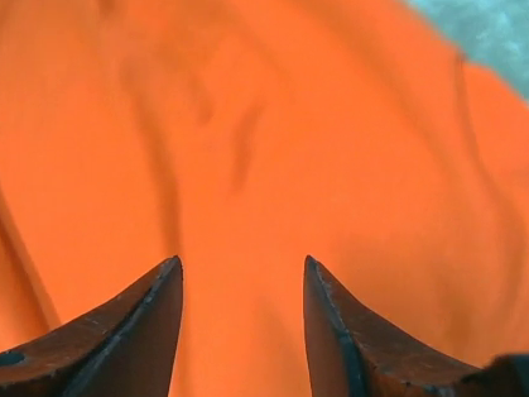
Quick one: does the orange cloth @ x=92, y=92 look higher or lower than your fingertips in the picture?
higher
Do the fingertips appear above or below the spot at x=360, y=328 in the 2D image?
above
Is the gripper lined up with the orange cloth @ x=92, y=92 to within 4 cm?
no
